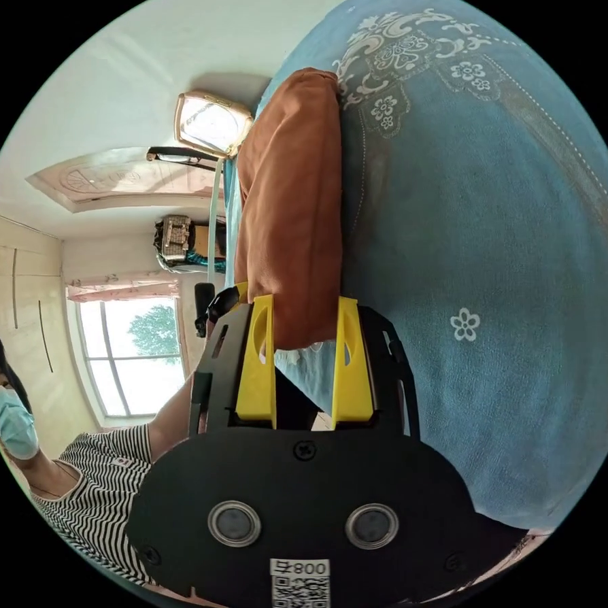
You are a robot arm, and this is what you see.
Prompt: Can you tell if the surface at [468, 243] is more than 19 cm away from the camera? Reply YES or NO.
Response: NO

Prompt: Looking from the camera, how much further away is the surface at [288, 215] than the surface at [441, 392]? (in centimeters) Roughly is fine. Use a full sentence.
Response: Relative to the camera, the surface at [288, 215] is deeper than the surface at [441, 392] by 6 cm.

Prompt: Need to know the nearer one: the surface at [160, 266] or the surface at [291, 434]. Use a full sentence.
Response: The nearer to the camera, of the surface at [160, 266] and the surface at [291, 434], is the surface at [291, 434].

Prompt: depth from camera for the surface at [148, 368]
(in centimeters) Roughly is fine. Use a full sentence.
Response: From where the picture was taken, the surface at [148, 368] is about 302 cm away.

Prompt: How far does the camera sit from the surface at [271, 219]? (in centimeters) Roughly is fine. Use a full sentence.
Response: In camera coordinates, the surface at [271, 219] has a depth of 20 cm.

